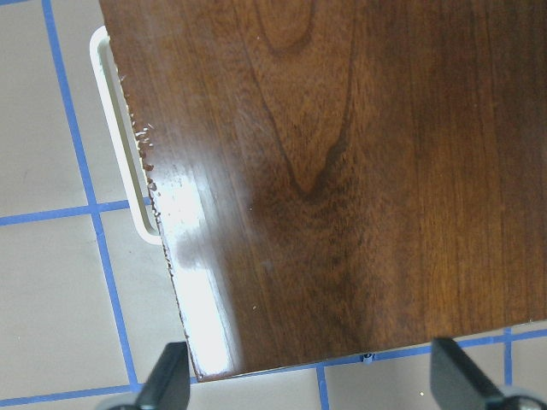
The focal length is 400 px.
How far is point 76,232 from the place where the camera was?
0.483 meters

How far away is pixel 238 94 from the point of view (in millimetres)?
236

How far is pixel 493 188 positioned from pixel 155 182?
0.207m

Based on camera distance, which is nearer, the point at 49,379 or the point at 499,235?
the point at 499,235

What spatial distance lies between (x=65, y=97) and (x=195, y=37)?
29.5cm

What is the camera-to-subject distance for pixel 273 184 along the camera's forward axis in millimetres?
246

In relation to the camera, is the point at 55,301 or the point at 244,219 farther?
the point at 55,301

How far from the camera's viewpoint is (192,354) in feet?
0.871

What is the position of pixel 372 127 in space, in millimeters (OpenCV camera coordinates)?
(55, -46, 238)

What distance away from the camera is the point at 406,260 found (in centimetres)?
25.3

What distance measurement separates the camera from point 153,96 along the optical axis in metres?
0.236

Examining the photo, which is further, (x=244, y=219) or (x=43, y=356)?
(x=43, y=356)

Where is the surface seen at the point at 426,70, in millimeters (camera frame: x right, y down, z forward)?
(85, -78, 232)

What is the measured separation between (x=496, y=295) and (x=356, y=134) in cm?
13.8

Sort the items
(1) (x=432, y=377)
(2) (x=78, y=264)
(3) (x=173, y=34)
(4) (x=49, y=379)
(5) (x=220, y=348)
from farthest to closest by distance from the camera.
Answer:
(4) (x=49, y=379) > (2) (x=78, y=264) > (5) (x=220, y=348) > (3) (x=173, y=34) > (1) (x=432, y=377)

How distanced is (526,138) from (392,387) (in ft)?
1.295

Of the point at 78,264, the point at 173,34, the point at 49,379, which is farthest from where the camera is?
the point at 49,379

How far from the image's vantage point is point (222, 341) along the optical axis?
26.5 centimetres

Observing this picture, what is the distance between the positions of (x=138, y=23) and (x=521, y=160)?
0.786ft

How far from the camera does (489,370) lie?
20.13 inches

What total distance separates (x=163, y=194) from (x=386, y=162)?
0.452 ft

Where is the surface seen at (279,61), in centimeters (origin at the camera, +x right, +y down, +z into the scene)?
(0.0, -8.3, 23.2)

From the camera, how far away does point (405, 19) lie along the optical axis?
0.227 meters
